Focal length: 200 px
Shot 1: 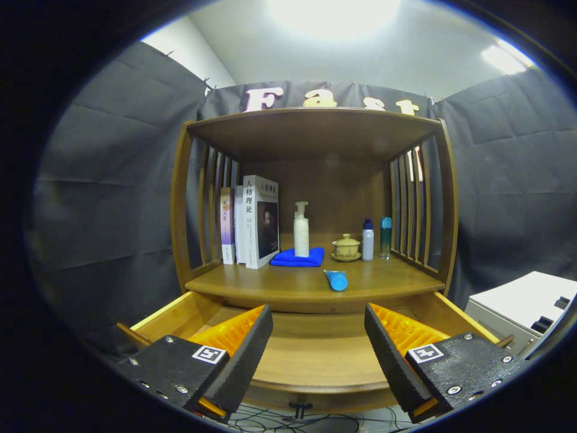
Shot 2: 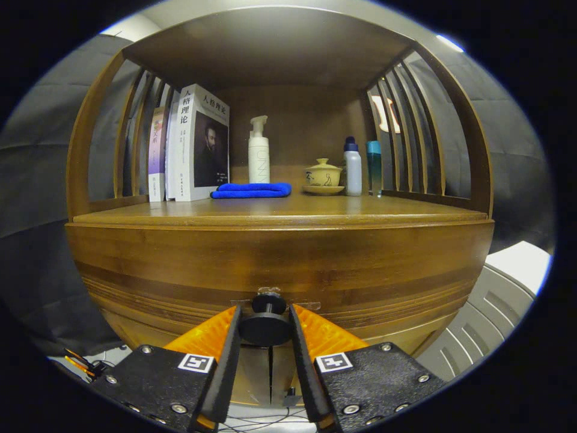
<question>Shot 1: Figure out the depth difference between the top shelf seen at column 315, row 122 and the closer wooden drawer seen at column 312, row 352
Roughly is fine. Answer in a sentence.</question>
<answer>It's 0.09 meters deeper.</answer>
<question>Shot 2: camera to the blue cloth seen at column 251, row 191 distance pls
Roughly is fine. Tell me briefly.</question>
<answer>0.34 meters.</answer>
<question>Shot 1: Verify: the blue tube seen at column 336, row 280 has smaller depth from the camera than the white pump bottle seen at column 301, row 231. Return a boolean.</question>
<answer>True</answer>
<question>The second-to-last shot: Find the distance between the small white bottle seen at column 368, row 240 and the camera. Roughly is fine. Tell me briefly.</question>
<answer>Close to 0.51 meters.</answer>
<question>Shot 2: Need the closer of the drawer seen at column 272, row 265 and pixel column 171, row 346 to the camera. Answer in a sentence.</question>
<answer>Pixel column 171, row 346 is nearer.</answer>
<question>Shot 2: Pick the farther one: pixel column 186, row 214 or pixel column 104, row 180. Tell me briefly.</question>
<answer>Pixel column 104, row 180, by depth.</answer>
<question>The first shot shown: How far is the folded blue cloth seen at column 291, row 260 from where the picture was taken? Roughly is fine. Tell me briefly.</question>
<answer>Estimated at 0.51 meters.</answer>
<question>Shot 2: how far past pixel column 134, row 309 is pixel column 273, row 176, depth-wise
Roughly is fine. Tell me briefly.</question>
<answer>Something like 0.35 meters.</answer>
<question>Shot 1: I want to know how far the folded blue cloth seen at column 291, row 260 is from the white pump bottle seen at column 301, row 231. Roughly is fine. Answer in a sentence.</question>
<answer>That's roughly 0.10 meters.</answer>
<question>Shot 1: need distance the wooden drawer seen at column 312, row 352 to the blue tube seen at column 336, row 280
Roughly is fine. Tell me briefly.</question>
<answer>Around 0.17 meters, point to point.</answer>
